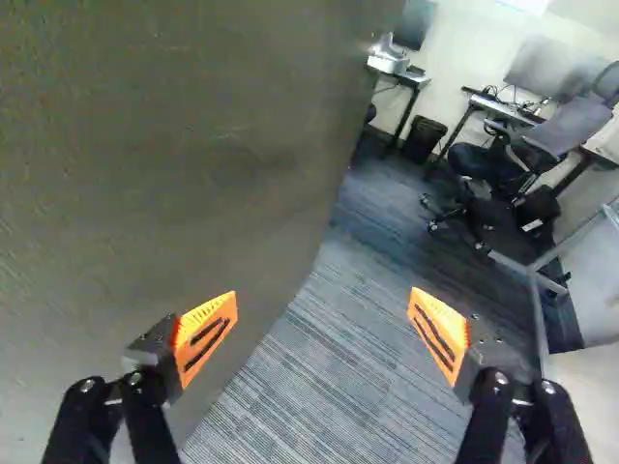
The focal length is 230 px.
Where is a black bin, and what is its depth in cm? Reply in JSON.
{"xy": [427, 132], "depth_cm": 242.1}
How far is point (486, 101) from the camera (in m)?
1.90
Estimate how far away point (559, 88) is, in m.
1.78
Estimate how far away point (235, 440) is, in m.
0.76
